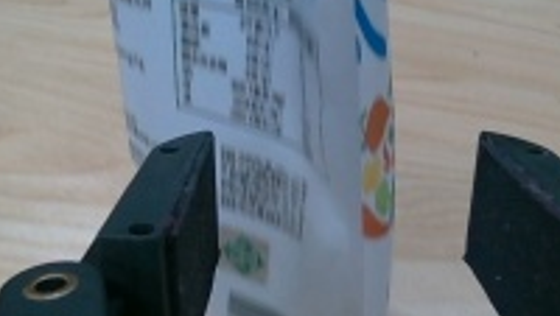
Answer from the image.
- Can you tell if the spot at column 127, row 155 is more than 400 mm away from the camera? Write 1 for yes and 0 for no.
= 0
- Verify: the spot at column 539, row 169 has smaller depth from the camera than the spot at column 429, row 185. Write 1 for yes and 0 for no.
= 1
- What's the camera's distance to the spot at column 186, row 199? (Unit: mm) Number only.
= 83
